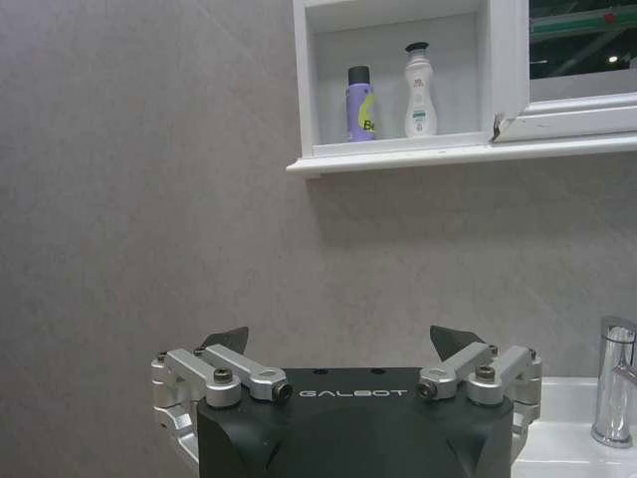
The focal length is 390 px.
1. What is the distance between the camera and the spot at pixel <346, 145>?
56.4cm
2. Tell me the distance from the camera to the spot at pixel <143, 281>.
73.8cm
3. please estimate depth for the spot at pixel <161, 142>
70.4cm
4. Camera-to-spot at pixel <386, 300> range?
67.2cm
